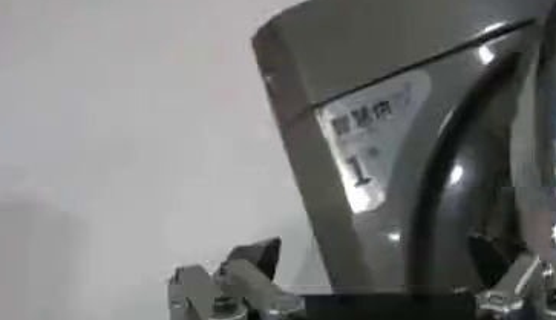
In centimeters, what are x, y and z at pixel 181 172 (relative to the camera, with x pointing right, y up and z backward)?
(-23.7, -2.9, -133.8)

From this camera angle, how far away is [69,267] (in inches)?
51.24

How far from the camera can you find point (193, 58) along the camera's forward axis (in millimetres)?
1463

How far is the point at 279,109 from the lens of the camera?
559mm

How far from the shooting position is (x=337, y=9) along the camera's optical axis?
569 mm

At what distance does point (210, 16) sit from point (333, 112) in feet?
3.551

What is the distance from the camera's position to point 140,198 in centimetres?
133.3

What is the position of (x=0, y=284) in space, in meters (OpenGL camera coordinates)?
(-0.643, -0.290, -1.320)

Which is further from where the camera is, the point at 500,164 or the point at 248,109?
the point at 248,109

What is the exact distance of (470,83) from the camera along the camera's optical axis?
499mm

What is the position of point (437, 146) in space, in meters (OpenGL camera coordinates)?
(0.159, 0.013, -0.486)

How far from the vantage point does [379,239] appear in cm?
47.7

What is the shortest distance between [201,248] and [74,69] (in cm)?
66.6

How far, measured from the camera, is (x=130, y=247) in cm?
128.9

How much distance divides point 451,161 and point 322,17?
0.726ft

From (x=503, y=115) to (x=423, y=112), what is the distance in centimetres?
8.1

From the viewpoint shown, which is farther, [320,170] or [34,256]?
[34,256]

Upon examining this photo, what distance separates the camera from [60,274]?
130.0 cm

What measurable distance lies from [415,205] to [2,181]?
1258 millimetres

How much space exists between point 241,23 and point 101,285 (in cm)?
77.9
